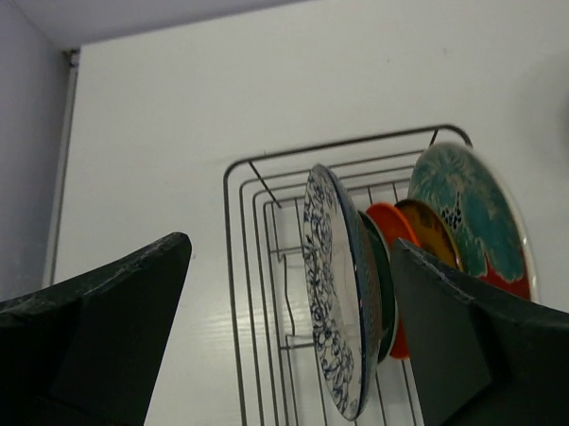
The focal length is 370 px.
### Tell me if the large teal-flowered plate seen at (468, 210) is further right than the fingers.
Yes.

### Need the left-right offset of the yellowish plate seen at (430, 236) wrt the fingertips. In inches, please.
Right 4.7 inches.

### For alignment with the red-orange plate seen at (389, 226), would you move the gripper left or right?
Right.

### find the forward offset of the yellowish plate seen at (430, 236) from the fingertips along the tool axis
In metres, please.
Approximately 0.106 metres.

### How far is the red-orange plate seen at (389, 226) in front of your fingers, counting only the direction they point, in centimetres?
Approximately 11.9 centimetres.

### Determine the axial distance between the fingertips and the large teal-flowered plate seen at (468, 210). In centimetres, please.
Approximately 11.5 centimetres.

